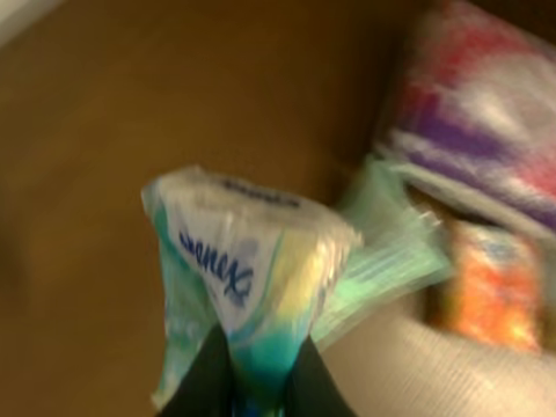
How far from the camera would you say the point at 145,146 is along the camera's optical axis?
0.253 meters

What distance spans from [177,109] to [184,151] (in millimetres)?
32

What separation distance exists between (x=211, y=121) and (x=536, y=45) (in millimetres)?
238

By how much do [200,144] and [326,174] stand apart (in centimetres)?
9.4

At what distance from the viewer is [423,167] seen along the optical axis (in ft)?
0.829

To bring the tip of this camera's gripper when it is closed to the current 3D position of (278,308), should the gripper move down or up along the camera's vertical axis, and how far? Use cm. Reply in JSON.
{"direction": "up", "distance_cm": 1.7}

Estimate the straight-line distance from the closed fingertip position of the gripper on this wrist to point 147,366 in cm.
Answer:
16.1

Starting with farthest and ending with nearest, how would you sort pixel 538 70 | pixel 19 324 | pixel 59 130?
pixel 538 70 → pixel 59 130 → pixel 19 324

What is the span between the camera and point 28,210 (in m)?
0.226

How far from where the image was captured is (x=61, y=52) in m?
0.253

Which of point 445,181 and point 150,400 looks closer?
point 150,400

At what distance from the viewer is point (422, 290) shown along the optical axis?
279 mm

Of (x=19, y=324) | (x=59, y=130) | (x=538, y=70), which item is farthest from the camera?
(x=538, y=70)

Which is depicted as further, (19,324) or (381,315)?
(381,315)

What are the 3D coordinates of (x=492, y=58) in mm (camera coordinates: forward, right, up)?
(266, 147, 103)

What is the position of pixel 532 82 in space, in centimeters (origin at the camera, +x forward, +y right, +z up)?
(26.6, 17.2, 8.5)

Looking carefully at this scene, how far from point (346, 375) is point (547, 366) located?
15.8cm

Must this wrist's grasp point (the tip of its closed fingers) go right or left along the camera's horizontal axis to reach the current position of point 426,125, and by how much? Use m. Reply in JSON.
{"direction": "right", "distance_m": 0.103}

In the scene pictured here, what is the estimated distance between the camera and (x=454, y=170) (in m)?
0.249

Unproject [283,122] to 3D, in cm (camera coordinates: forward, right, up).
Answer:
(28.2, 0.3, 6.5)

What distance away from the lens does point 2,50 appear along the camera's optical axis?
0.797ft

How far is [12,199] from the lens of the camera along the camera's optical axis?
0.225 meters

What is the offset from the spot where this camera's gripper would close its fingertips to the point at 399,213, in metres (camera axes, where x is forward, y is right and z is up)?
(0.145, 0.082, 0.031)

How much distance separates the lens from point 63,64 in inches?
9.89

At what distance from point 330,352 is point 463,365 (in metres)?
0.100

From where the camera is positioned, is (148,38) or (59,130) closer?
(59,130)

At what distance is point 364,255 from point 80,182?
18.7 cm
